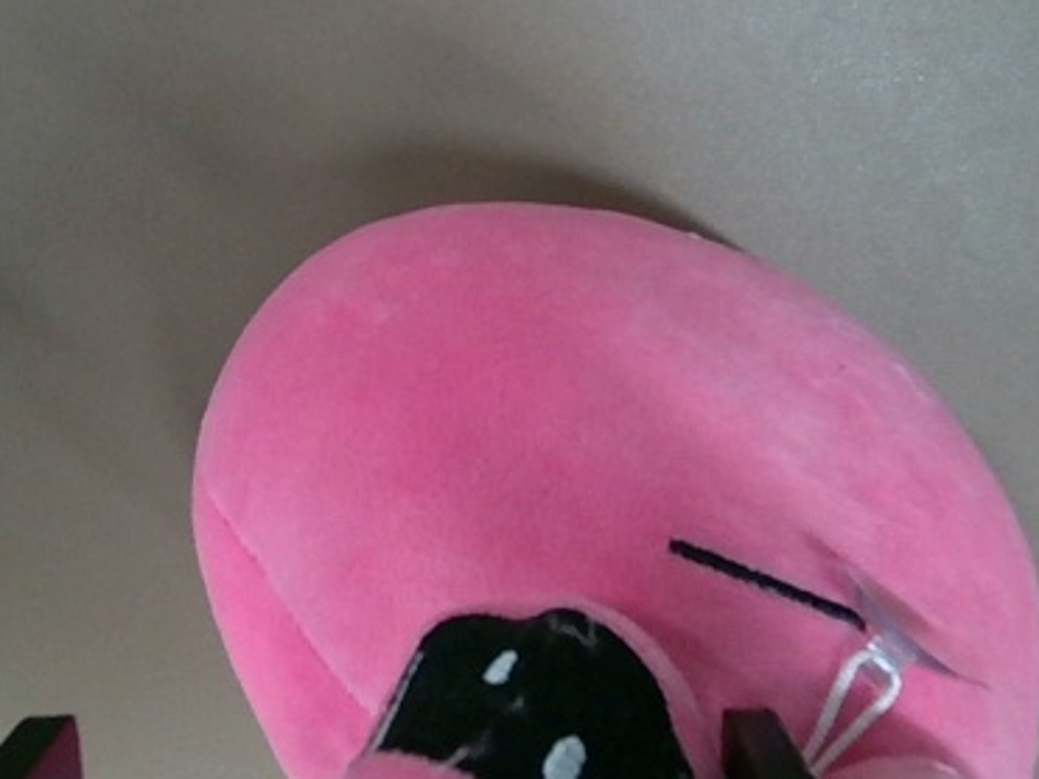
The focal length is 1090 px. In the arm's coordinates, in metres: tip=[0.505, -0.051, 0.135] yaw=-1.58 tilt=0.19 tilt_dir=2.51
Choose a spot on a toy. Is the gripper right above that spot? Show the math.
Toy: at (564, 488)
Spot straight below the gripper: (403, 732)
Error right in the picture: about 0.023 m
Error up in the picture: about 0.014 m
Picture right, in the arm's axes = (cos(yaw), sin(yaw)) = (cos(-1.58), sin(-1.58)) = (-0.009, -1.000)
Picture up, in the arm's axes = (-sin(yaw), cos(yaw)) = (1.000, -0.009)
Move = error right * picture right + error up * picture up = 0.023 * (-0.009, -1.000) + 0.014 * (1.000, -0.009) = (0.014, -0.023) m
New position = tip + move = (0.505, -0.051) + (0.014, -0.023) = (0.519, -0.074) m
Distance to move = sqrt(0.014^2 + (-0.023)^2) = 0.027 m
Lined up (within 0.02 m)? 0.027 >= 0.02, so no
